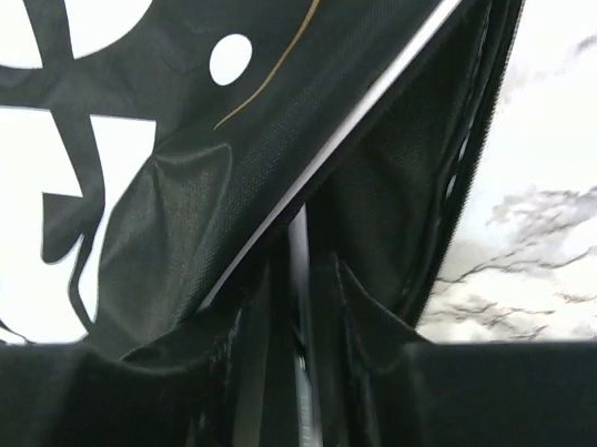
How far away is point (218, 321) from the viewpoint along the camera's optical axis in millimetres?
94

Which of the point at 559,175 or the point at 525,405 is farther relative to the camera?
the point at 559,175

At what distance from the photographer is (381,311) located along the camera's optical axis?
0.10 metres

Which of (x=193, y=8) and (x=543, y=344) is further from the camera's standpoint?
(x=193, y=8)

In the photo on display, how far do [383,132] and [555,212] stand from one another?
0.07 meters

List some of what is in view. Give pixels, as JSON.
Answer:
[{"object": "bag", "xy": [236, 111]}, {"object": "racket", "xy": [299, 261]}]

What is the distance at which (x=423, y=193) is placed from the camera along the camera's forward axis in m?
0.17

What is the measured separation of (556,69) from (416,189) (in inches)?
2.63

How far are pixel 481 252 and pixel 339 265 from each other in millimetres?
75

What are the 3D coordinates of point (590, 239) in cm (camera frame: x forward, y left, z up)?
(16.4, -11.4, -0.6)

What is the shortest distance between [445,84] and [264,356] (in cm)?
11.6

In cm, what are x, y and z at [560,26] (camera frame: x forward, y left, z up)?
(15.0, -9.5, 7.1)

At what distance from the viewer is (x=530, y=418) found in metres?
0.03

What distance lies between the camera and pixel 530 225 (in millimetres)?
169

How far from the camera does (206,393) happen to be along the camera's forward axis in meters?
0.07

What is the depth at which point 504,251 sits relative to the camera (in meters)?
0.17

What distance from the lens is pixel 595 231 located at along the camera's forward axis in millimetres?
163

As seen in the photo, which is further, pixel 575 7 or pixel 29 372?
pixel 575 7
